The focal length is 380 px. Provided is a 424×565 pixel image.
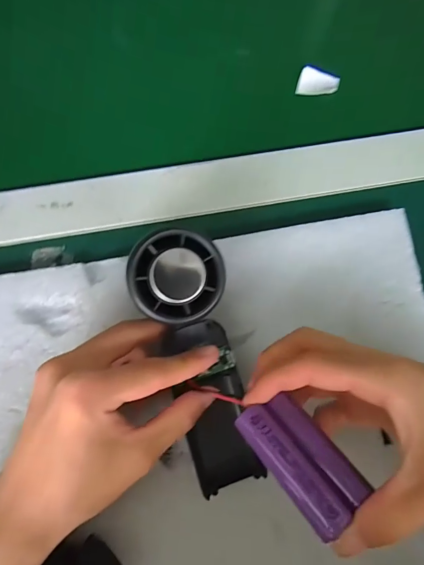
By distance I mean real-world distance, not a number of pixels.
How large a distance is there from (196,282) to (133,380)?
63 mm

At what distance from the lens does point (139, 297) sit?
8.29 inches

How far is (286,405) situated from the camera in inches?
8.05

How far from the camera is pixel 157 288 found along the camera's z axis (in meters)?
0.21

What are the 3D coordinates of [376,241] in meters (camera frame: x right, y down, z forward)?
(0.117, -0.029, 0.274)

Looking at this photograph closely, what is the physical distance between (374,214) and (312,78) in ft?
0.40

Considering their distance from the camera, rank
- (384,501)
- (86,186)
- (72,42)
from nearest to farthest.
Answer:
1. (384,501)
2. (86,186)
3. (72,42)

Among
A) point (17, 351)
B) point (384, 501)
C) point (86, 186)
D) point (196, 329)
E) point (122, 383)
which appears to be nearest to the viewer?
point (384, 501)

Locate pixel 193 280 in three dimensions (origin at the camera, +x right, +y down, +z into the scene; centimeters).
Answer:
(-1.0, -0.1, 21.5)

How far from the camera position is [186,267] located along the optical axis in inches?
8.42

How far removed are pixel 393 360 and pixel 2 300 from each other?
0.802 feet

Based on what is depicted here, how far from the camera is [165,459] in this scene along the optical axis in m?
0.26

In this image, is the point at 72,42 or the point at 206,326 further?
the point at 72,42

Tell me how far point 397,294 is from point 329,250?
5.6 cm

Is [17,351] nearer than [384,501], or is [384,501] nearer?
[384,501]

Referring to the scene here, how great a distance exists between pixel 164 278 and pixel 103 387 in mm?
65

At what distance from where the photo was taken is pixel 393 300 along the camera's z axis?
267mm

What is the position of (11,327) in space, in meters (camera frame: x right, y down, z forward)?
(-0.137, 0.031, 0.262)

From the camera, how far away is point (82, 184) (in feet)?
0.95

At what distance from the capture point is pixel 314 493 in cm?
17.4

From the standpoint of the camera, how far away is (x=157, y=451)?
20.3cm

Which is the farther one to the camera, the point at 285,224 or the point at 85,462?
the point at 285,224

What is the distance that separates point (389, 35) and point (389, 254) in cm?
23.9
